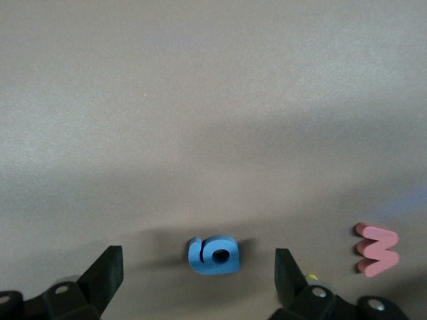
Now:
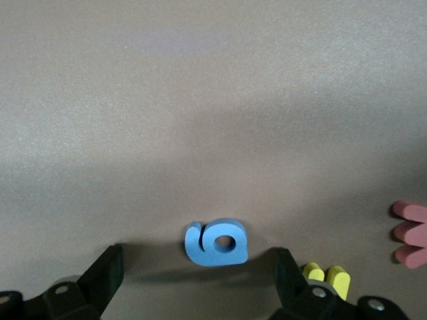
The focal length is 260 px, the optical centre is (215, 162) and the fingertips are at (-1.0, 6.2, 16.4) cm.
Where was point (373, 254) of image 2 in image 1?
[340, 265]
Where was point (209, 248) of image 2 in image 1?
[208, 260]
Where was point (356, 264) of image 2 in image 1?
[327, 273]
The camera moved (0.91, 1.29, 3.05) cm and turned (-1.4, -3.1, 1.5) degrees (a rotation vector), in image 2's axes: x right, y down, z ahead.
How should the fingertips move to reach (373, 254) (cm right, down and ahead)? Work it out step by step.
Same point in image 1: (340, 265)
Lens distortion: small
Corrected for the turn = (340, 265) rotated by (1.4, 3.1, -1.5) degrees = (359, 257)
Disparity in x = 359 - 373 = -14 px
Pixels from centre = 359 - 215 = 144 px
Depth = (focal length × move right - pixels from centre × move ahead) / disparity = (260 × 0.91 - 144 × 3.05) / (-14) = (236.6 - 439.2) / (-14) = -202.6 / (-14) = 14.5 cm
Right of the camera ≈ 9.0 cm
Down from the camera ≈ 5.1 cm
Offset = (right, down, depth) - fingertips = (9.0, 5.1, 14.5) - (-1.0, 6.2, 16.4) = (10.0, -1.1, -1.9) cm
Between the fingers? no
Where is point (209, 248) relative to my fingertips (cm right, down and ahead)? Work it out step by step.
Same point in image 1: (208, 260)
Lens distortion: small
Corrected for the turn = (208, 260) rotated by (1.4, 3.1, -1.5) degrees = (225, 253)
Disparity in x = 225 - 209 = 16 px
Pixels from centre = 225 - 215 = 10 px
Depth = (focal length × move right - pixels from centre × move ahead) / disparity = (260 × 0.91 - 10 × 3.05) / 16 = (236.6 - 30.5) / 16 = 206.1 / 16 = 12.9 cm
Right of the camera = (x - centre x) × depth / focal length = (209 - 215) × 12.9 / 260 = -0.3 cm
Down from the camera = (y - centre y) × depth / focal length = (248 - 162) × 12.9 / 260 = 4.3 cm
Offset = (right, down, depth) - fingertips = (-0.3, 4.3, 12.9) - (-1.0, 6.2, 16.4) = (0.7, -1.9, -3.5) cm
Between the fingers? no
